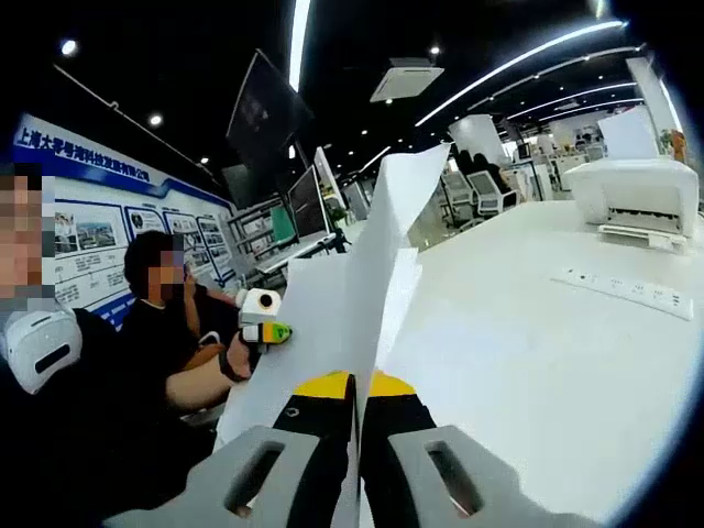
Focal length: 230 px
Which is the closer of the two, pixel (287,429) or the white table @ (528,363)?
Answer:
Pixel (287,429).
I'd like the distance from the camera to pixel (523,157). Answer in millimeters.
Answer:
2277 millimeters.
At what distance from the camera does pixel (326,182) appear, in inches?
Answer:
140.7 inches.
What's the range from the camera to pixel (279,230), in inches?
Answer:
60.4 inches.
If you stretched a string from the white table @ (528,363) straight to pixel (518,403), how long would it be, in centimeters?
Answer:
5.3 centimeters.
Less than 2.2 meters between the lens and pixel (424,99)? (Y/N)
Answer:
N.
